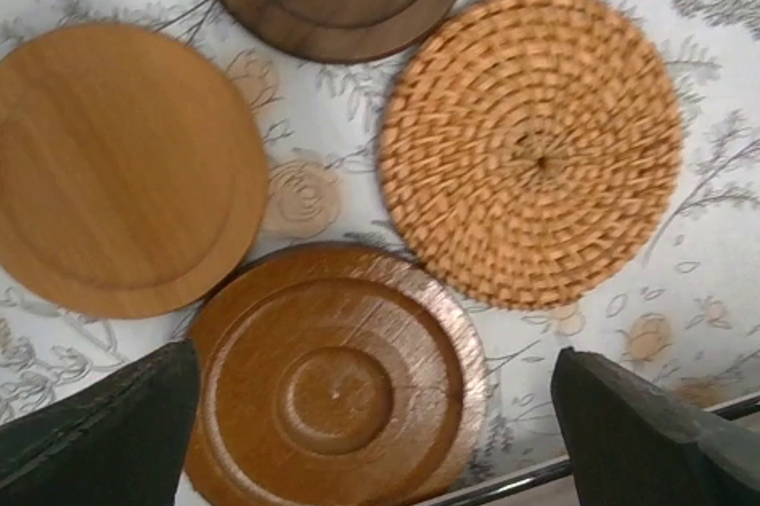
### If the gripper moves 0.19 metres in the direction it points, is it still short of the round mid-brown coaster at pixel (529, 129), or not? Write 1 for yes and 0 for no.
0

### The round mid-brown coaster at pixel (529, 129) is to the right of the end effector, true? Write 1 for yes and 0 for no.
1

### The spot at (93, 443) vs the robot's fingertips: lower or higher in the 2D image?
lower

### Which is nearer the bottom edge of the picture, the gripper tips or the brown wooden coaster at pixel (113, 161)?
the gripper tips

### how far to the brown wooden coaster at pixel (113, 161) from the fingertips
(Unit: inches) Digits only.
4.5

